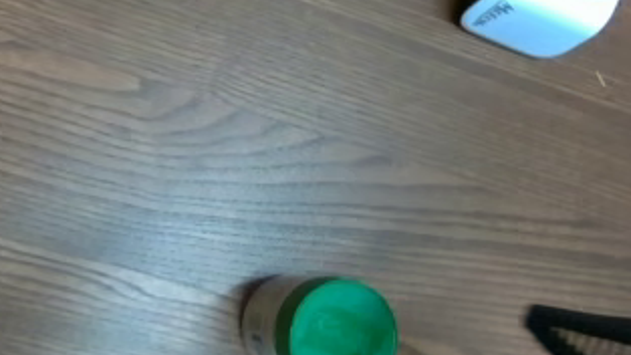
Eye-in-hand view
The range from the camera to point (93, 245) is 39.3 centimetres.
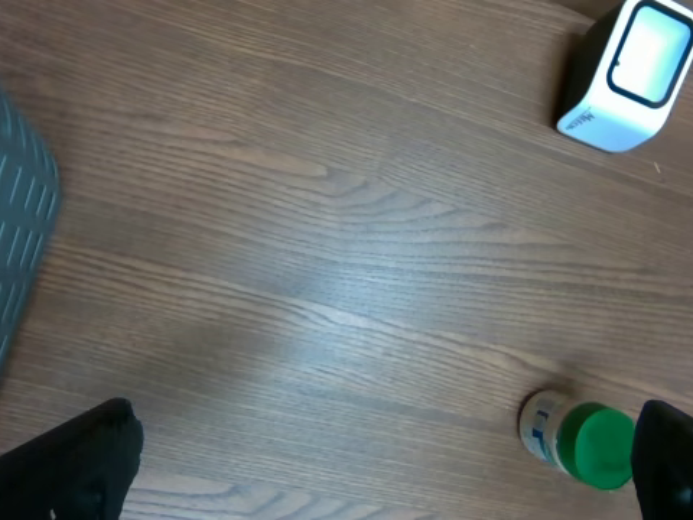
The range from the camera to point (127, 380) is 38.4 centimetres.
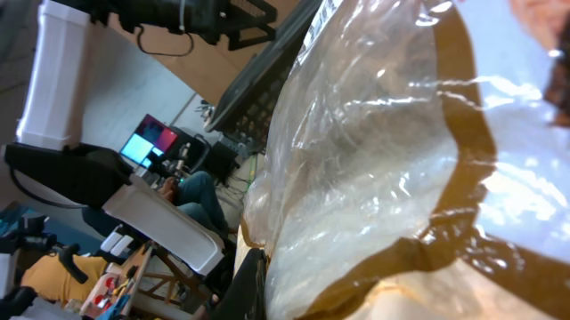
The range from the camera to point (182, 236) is 46.9 centimetres.
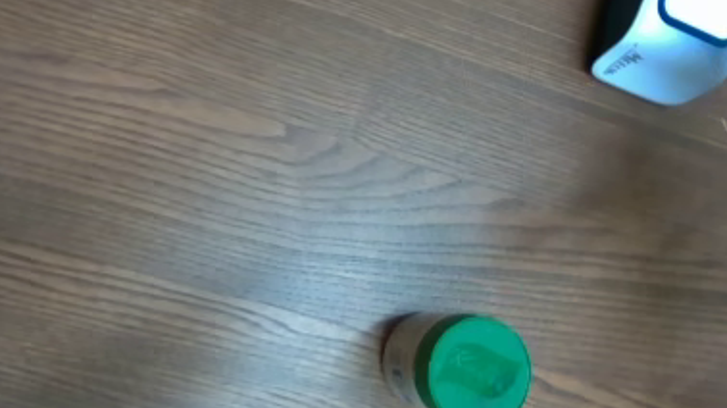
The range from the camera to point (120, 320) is 38.3 centimetres.
